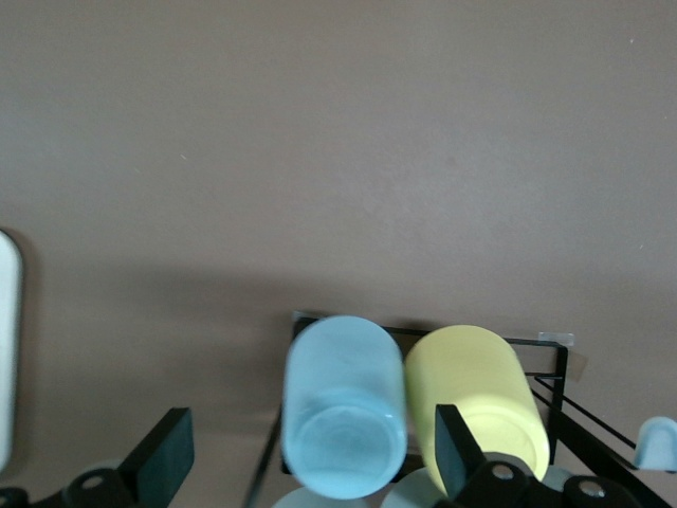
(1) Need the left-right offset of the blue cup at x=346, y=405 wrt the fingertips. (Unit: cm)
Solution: 1.2 cm right to line up with the blue cup at x=346, y=405.
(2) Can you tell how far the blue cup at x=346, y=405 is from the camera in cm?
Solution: Depth: 18.1 cm.
